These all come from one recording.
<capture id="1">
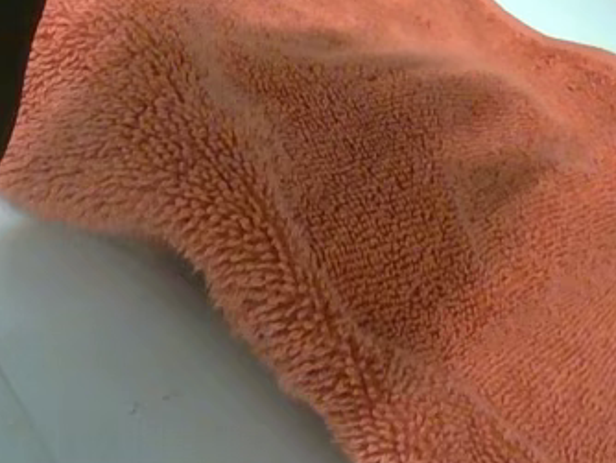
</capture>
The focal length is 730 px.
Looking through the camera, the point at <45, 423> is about 0.137 m away.
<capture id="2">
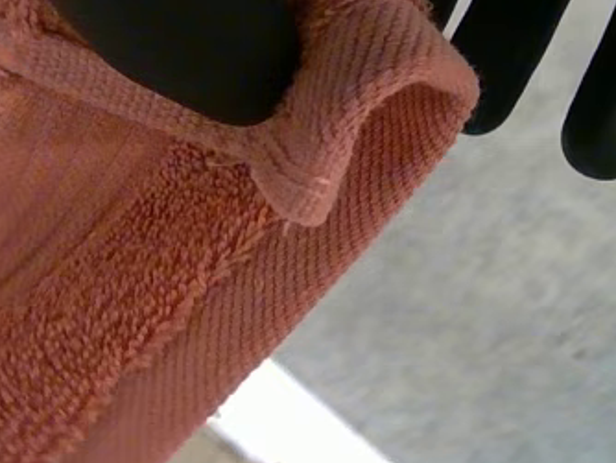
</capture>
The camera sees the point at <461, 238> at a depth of 0.658 m.
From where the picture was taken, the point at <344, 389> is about 0.740 m away.
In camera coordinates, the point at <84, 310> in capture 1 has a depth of 0.150 m.
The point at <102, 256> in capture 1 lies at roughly 0.156 m from the camera.
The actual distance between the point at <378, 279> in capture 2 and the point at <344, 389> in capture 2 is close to 0.125 m.
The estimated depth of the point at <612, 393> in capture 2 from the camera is 0.667 m.
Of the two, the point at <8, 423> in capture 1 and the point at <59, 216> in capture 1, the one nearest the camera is the point at <8, 423> in capture 1.
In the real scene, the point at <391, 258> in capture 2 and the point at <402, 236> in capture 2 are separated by 0.024 m, point to point.
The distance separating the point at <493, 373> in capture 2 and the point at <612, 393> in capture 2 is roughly 0.111 m.
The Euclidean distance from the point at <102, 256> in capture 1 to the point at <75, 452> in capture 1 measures 0.039 m.
